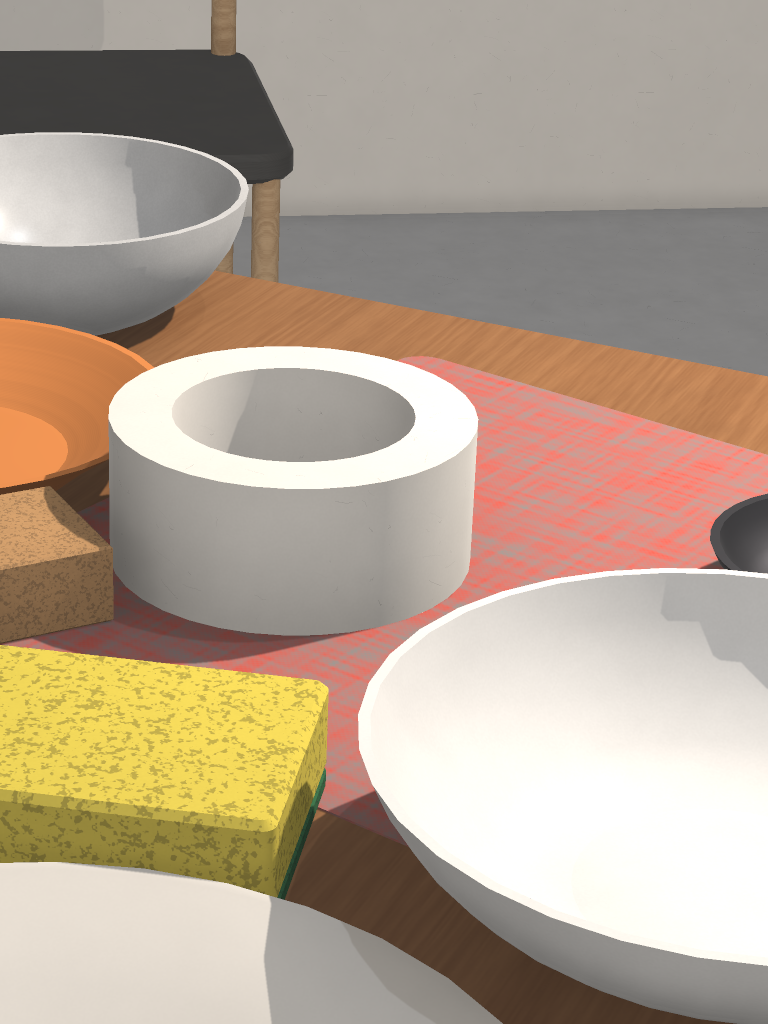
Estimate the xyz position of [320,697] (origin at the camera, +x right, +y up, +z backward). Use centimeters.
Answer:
(-1.6, -4.8, -64.7)

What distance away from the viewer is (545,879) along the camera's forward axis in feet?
2.036

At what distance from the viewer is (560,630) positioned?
2.212 ft

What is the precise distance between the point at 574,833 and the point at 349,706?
9.2cm

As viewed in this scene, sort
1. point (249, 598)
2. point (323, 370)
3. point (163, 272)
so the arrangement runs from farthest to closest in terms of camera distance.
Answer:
point (163, 272), point (323, 370), point (249, 598)

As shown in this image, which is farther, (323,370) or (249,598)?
(323,370)

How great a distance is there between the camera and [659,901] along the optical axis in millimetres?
615

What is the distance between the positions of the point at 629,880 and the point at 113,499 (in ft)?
0.744

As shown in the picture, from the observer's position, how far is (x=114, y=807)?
0.595 meters

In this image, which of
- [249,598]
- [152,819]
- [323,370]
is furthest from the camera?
[323,370]

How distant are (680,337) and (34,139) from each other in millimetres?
2381

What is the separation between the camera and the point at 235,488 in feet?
2.382

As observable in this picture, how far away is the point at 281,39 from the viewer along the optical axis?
364.0cm

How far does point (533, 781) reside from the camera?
651mm

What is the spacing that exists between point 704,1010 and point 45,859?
165 millimetres

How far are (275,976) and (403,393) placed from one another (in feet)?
0.893

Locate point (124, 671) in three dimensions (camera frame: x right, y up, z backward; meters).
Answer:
(-0.068, -0.042, -0.654)

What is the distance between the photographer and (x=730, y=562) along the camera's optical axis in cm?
75.5

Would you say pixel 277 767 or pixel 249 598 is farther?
pixel 249 598

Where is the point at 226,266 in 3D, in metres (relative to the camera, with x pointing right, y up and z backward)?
(-0.184, 0.286, -2.907)

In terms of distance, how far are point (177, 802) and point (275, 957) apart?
0.049 meters

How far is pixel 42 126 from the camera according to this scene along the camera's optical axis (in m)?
2.520
